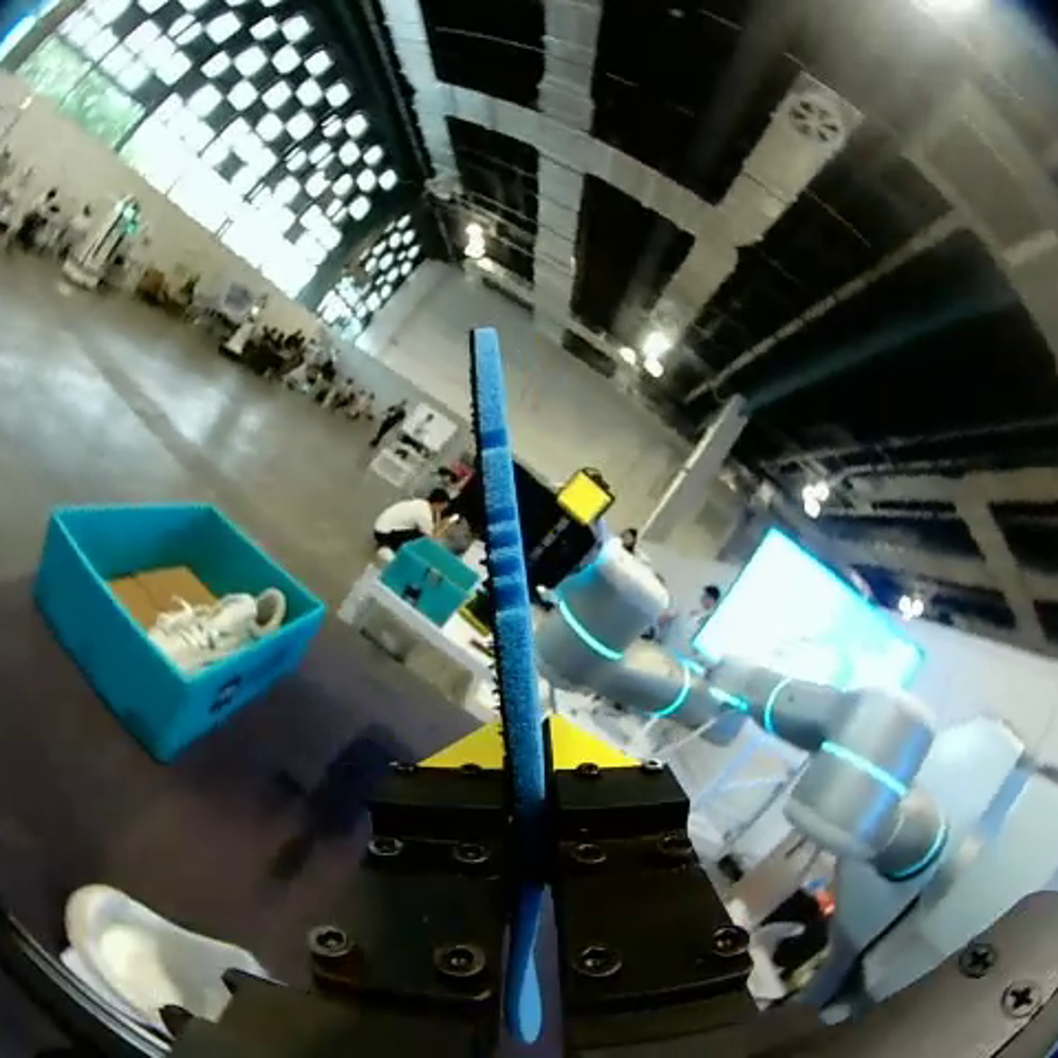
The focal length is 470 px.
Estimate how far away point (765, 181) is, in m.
3.485
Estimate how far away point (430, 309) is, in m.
8.388
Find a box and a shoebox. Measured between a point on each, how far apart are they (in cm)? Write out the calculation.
Box: at (426, 574), depth ≈ 156.9 cm
Shoebox: at (166, 706), depth ≈ 34.6 cm
Gap across the image ≈ 5.5 cm
Depth gap = 156.9 - 34.6 = 122.3 cm
Straight-line distance = √(gap across the image² + depth gap²) = √(5.5² + 122.3²) = 122.4 cm
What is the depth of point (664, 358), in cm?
793.4
